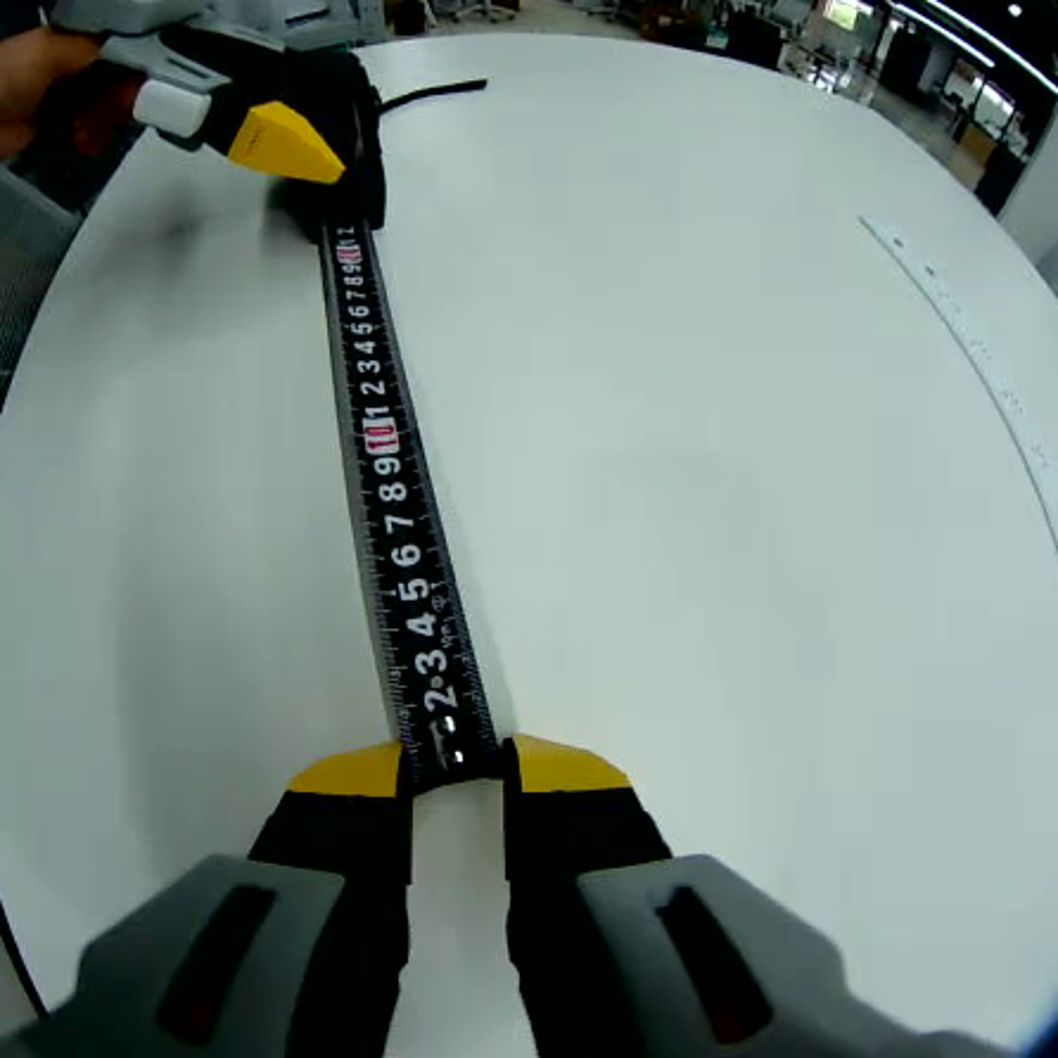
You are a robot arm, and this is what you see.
For a two-finger grasp, how wide is the black tape measure?

around 23 millimeters

From where this photo was taken, how far away is the black tape measure?

around 115 millimeters

